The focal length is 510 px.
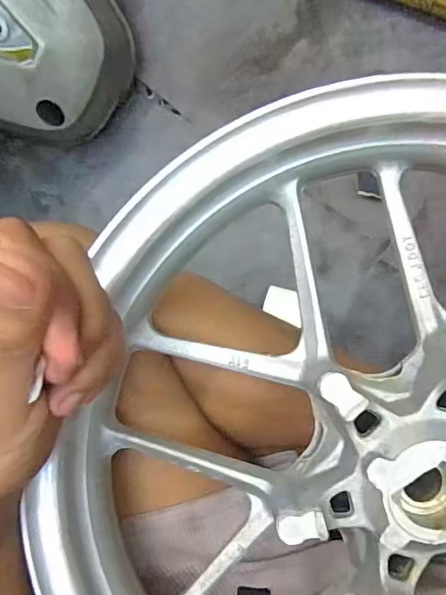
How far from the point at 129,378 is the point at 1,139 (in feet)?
1.048

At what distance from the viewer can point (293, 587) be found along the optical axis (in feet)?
1.120

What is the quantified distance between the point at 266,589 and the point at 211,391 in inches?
5.67

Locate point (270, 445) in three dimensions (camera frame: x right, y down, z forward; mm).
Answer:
(37, 116, 387)

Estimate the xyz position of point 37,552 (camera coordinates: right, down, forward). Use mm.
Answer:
(-87, 122, 240)

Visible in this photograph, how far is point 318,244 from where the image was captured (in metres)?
0.496

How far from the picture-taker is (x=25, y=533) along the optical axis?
24.1 cm

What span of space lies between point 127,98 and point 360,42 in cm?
22.6

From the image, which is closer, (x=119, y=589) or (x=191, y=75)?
(x=119, y=589)

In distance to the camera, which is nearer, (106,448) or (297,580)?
(106,448)

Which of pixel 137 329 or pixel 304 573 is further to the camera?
pixel 304 573

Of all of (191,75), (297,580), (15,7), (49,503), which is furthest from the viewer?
(191,75)

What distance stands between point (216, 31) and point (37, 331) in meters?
0.450

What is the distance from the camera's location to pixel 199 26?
1.731ft

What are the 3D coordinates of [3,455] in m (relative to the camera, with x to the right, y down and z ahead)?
(-0.076, 0.056, 0.183)

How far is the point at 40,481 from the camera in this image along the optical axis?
244mm

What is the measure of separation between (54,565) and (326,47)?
477 mm

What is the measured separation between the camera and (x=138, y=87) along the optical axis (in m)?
0.527

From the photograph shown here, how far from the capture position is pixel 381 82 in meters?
0.266

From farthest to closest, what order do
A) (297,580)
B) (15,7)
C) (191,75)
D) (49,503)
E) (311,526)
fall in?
(191,75) > (15,7) > (297,580) > (49,503) > (311,526)

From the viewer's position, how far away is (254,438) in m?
0.379

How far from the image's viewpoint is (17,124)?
1.558ft

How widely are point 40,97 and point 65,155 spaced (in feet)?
0.251
